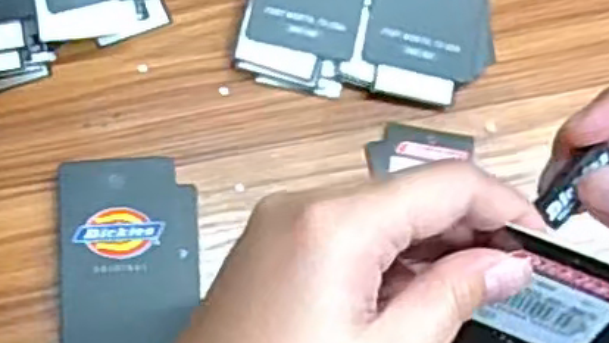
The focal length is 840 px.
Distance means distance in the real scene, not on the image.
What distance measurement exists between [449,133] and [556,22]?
8.6cm

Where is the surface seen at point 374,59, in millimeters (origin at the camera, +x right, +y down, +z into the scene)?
(30, -50, 385)

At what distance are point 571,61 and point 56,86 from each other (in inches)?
9.39

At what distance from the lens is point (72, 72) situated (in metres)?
0.37

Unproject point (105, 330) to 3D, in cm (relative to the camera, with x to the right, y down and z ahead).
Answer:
(-7.9, 6.3, 33.0)

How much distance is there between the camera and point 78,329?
0.33m

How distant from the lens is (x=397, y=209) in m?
0.22

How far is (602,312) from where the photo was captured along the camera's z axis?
256 millimetres

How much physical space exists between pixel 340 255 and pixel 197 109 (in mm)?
173

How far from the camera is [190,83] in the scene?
1.235ft

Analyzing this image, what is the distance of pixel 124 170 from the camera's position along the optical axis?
34.8 centimetres

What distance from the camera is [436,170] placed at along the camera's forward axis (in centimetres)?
23.4

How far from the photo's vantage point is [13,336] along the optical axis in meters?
0.33

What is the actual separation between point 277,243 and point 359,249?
21mm

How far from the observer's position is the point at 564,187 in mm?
252

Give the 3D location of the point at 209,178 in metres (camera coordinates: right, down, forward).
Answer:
(-0.042, 0.003, 0.365)

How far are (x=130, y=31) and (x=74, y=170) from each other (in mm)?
75
